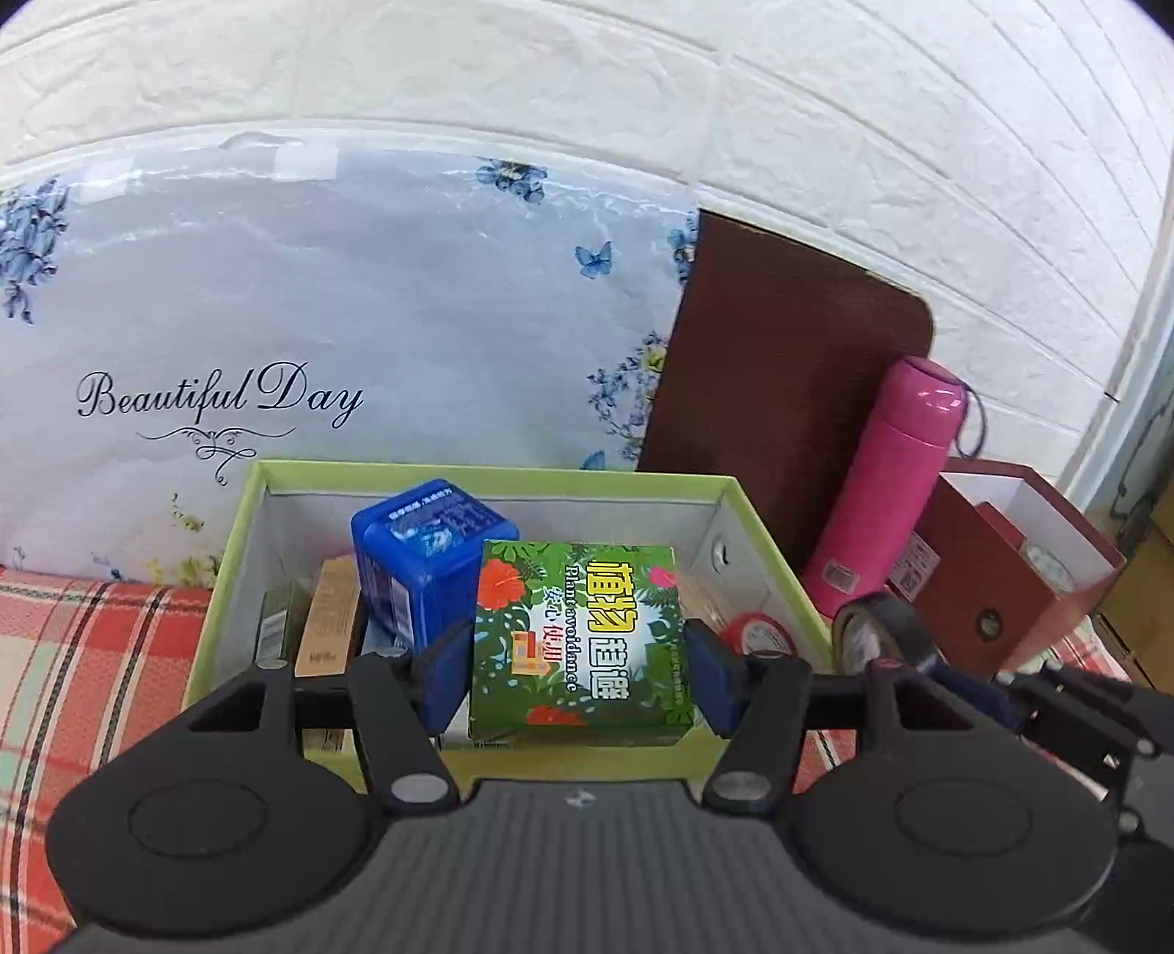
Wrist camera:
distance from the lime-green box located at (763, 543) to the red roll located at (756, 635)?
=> I'd say 61 mm.
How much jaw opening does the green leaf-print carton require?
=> Approximately 53 mm.
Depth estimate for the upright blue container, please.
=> 203 mm or so.
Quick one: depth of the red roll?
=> 251 mm.
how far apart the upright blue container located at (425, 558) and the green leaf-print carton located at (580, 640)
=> Around 91 mm, point to point.
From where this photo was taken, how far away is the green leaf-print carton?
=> Around 135 mm.
